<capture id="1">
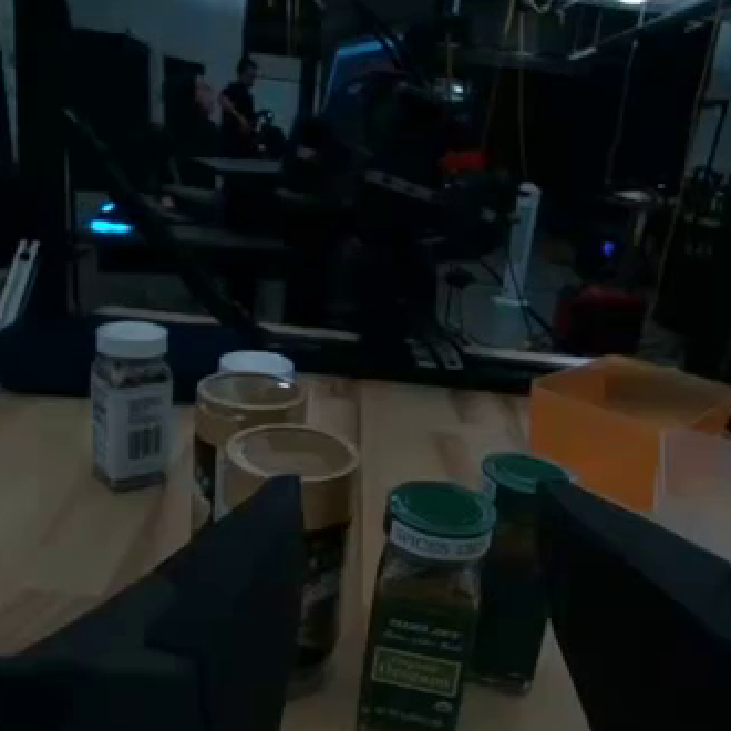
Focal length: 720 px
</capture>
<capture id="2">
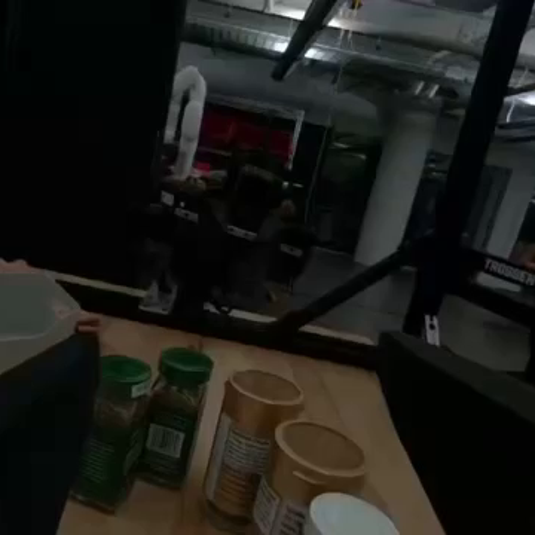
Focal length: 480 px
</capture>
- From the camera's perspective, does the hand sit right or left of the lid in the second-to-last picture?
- right
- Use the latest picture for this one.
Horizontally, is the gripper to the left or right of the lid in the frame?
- right
